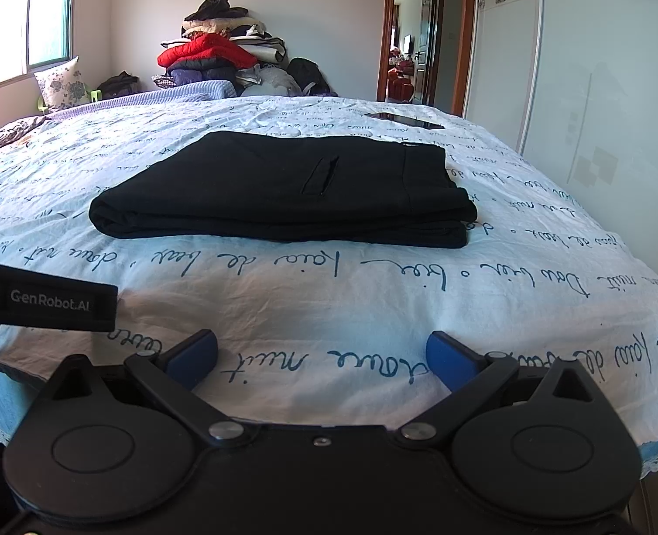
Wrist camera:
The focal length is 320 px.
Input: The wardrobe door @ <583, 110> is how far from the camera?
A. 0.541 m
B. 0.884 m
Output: A. 0.541 m
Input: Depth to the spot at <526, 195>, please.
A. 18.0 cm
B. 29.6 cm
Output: B. 29.6 cm
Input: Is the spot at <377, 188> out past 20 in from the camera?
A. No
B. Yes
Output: A. No
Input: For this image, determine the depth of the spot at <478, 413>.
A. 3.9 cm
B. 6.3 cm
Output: B. 6.3 cm
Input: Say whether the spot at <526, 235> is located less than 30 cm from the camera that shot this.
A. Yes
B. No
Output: A. Yes
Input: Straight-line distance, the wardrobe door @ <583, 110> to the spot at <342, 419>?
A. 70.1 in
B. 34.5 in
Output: B. 34.5 in
